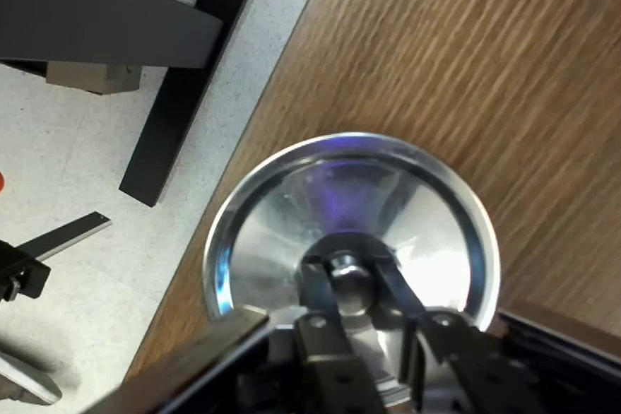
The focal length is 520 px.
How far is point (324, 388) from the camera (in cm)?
9.3
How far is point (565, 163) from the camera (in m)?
0.176
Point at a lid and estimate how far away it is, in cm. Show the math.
Location: (352, 181)
Edges: (214, 221), (494, 235)
Apparent span = √((494 − 214)² + (235 − 221)²) = 280 px
True span ≈ 9.6 cm
Distance = focal length × true span / apparent span = 520 × 9.6 / 280 = 17.8 cm
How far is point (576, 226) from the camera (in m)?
0.181
